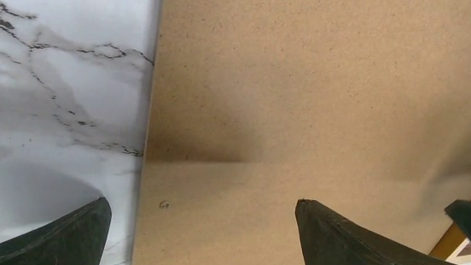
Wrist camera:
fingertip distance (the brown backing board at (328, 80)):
0.085 metres
